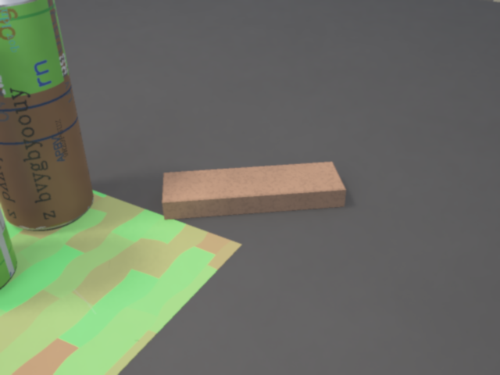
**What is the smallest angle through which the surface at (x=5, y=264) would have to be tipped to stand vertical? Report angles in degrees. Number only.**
0

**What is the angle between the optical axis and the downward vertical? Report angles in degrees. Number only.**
58

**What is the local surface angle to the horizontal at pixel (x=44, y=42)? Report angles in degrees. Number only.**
90

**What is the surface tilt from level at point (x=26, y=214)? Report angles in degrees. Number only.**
90

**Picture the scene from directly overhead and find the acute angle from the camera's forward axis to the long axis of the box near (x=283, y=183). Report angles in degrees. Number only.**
84

